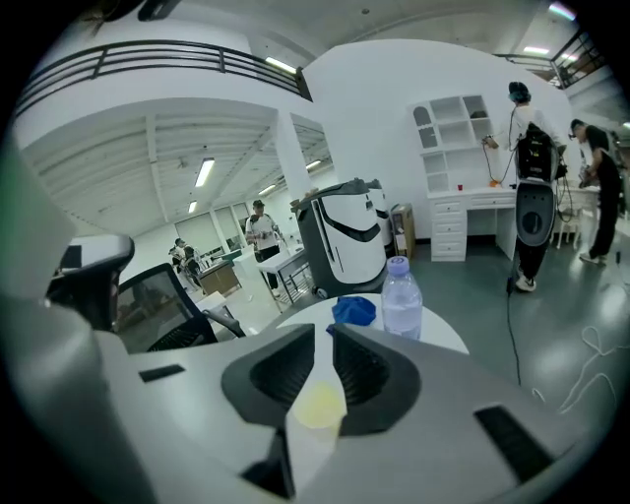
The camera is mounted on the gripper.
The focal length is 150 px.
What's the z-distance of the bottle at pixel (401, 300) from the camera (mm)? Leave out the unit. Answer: 190
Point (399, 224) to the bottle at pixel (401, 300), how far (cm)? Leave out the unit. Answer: 151.0
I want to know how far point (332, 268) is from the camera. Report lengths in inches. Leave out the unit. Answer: 50.8
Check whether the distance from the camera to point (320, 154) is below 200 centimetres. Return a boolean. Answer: false
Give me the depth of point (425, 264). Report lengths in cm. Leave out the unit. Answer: 149.0
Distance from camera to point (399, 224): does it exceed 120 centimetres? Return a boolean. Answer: true
